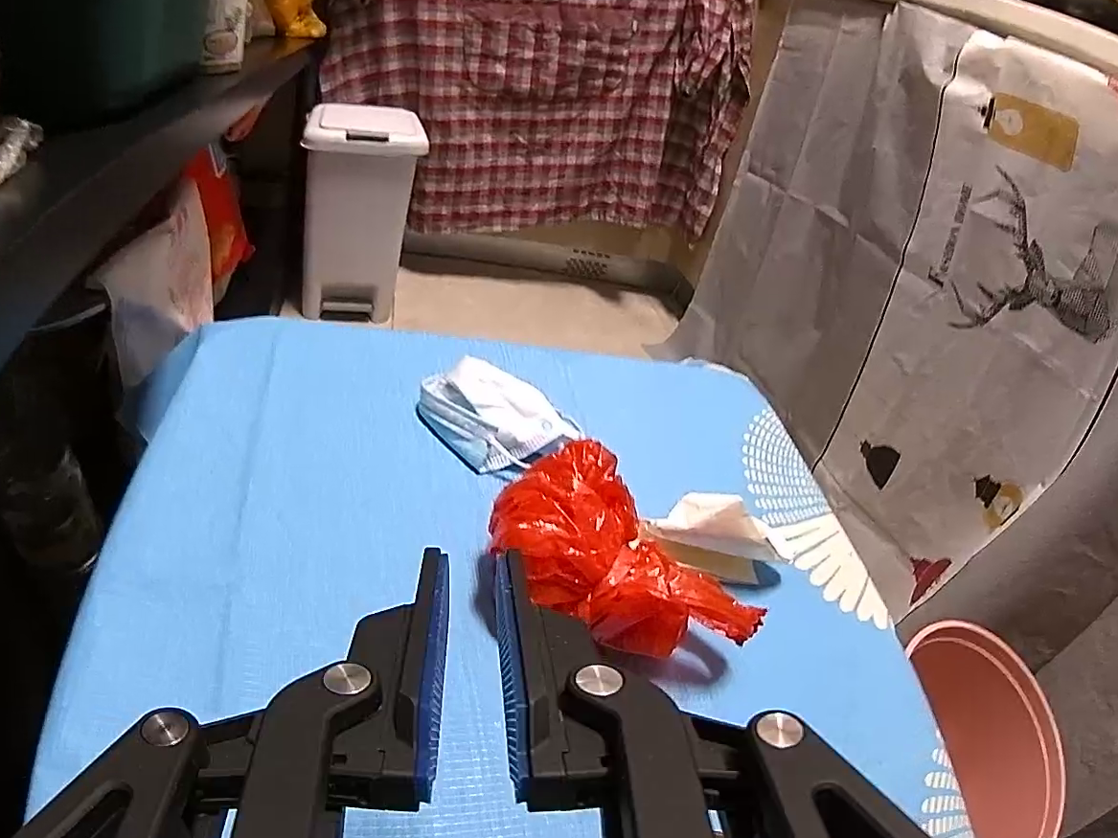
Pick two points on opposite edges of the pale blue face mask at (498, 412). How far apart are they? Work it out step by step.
Real span ≈ 6.3 cm
Endpoints: (457, 457), (527, 382)
Apparent span = √((527 - 457)² + (457 - 382)²) = 103 px
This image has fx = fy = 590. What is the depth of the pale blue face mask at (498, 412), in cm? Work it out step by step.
Depth = focal length · real span / apparent span = 590 · 6.3 / 103 = 36.1 cm
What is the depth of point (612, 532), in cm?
26.0
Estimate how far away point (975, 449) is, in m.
0.47
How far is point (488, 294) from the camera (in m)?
1.19
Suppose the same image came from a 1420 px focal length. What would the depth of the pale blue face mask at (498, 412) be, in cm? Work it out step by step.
Depth = focal length · real span / apparent span = 1420 · 6.3 / 103 = 86.9 cm
